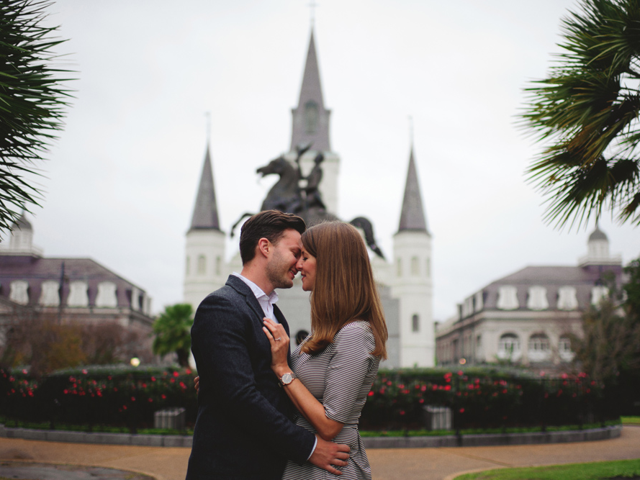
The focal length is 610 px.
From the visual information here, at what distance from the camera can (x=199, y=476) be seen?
264 cm

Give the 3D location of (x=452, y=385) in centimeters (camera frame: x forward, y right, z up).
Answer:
(1229, 266, -292)

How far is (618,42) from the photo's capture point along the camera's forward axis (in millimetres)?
6540

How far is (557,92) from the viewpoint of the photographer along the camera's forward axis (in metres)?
7.16

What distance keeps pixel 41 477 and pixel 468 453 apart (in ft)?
21.9

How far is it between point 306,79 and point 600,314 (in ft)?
124

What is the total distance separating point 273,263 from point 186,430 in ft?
30.4

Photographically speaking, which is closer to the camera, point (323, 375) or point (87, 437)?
point (323, 375)

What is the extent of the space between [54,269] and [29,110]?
145 feet

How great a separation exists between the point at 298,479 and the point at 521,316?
66532 mm

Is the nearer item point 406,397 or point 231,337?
point 231,337

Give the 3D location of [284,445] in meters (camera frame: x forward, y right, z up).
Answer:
(2.57, -0.15, -0.87)

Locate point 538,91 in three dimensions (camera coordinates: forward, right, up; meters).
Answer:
(7.39, 2.64, 1.79)

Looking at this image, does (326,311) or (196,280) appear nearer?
(326,311)

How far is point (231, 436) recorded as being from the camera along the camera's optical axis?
266 cm

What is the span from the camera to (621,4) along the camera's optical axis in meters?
6.66

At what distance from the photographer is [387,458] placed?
9.71 metres

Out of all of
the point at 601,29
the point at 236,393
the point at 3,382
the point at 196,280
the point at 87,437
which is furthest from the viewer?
the point at 196,280

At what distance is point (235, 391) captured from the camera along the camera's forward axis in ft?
8.36

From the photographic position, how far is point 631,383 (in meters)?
34.0

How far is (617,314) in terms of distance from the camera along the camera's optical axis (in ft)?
120

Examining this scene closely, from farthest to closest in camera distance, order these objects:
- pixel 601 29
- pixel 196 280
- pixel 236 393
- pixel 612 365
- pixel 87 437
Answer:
pixel 196 280
pixel 612 365
pixel 87 437
pixel 601 29
pixel 236 393

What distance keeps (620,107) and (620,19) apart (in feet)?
3.10
